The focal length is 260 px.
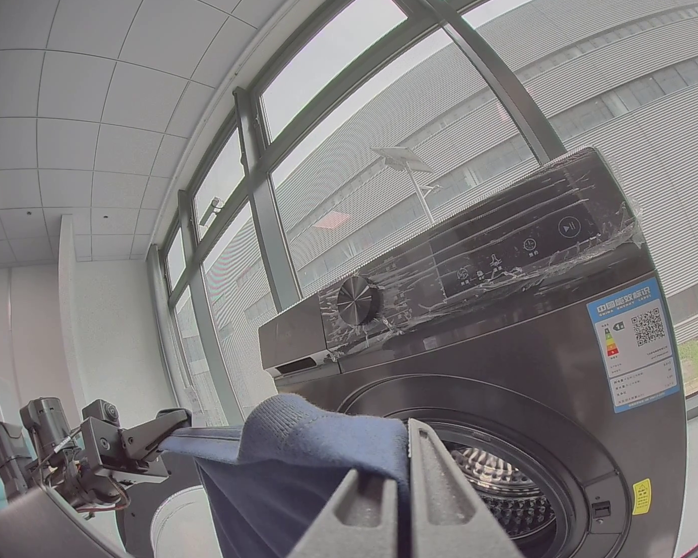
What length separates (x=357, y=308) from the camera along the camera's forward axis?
12.25 inches

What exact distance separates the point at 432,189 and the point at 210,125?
2276 mm

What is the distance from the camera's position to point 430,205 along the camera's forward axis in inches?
40.95

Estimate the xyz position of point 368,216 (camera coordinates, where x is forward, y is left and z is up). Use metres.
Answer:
(1.261, -0.088, 0.306)

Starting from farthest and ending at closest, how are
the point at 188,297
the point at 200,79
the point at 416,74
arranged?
the point at 188,297 > the point at 200,79 > the point at 416,74

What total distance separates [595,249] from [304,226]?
1525 mm

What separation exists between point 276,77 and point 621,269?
93.27 inches

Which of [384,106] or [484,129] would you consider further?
[384,106]

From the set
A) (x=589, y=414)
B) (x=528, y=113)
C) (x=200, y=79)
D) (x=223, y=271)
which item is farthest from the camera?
(x=223, y=271)

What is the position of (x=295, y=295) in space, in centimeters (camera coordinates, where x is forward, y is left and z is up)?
(156.3, 31.6, -9.7)

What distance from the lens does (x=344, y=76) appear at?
49.45 inches

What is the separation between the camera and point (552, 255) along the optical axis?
17.2 centimetres

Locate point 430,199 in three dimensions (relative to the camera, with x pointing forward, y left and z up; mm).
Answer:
(1041, -334, 338)

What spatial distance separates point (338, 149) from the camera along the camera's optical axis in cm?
138.7

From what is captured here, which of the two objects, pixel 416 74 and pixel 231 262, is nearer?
pixel 416 74

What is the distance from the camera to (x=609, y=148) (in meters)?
0.55

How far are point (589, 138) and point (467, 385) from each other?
3.178ft

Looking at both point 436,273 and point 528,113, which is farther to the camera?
point 528,113

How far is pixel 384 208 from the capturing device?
1.20m

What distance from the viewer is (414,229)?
1.09 meters

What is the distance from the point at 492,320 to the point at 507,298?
26 mm

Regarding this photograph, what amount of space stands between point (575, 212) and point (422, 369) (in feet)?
0.72

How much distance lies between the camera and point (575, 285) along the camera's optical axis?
0.540 feet
